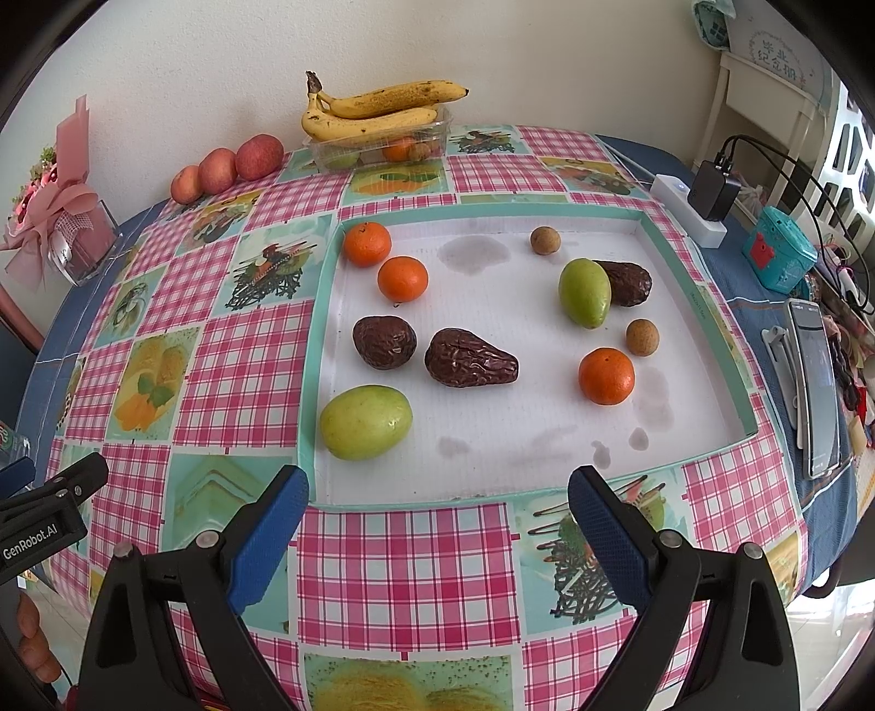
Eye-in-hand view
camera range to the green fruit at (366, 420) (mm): 165
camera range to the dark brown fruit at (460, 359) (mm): 186
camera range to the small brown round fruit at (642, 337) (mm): 197
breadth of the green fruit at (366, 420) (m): 0.049
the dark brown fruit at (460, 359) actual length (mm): 48
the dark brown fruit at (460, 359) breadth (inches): 1.2
